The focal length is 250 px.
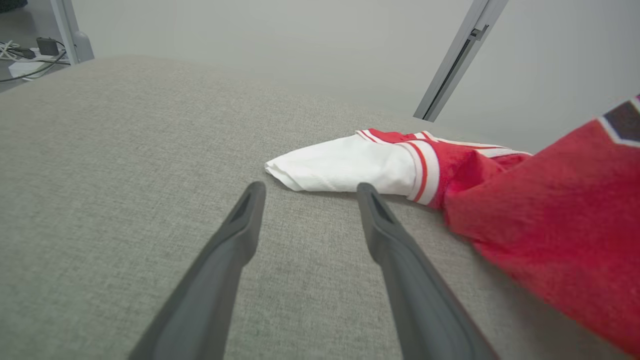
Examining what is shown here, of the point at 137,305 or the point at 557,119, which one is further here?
the point at 557,119

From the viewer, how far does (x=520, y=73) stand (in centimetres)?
60.3

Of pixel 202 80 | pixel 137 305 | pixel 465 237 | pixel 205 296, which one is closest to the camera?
pixel 205 296

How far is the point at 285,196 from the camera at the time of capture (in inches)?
7.47

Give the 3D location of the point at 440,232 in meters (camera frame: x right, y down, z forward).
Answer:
(0.096, 0.051, 0.197)

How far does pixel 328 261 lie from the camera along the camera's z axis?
0.516 ft

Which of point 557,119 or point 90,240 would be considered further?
point 557,119

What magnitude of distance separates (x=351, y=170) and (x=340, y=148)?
0.105ft

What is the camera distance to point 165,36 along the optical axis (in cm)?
65.9

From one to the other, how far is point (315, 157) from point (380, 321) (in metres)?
0.126

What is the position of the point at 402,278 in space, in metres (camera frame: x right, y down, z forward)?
(0.022, 0.029, 0.065)

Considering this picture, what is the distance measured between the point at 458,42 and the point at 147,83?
0.645 metres

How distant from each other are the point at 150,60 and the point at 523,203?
46.8 cm

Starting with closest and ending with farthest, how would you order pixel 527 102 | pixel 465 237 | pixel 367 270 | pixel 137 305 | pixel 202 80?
1. pixel 137 305
2. pixel 367 270
3. pixel 465 237
4. pixel 202 80
5. pixel 527 102

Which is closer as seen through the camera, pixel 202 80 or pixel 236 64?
pixel 202 80

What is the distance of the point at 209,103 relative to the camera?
277 millimetres

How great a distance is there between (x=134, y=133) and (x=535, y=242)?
31.3cm

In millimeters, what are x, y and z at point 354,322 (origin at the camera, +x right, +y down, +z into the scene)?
(19, 85, 135)

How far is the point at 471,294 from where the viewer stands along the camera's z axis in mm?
163

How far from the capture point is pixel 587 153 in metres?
0.127

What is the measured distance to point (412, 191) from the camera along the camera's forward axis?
199 mm

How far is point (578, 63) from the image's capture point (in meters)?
0.567

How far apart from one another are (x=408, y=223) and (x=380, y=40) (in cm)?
54.6
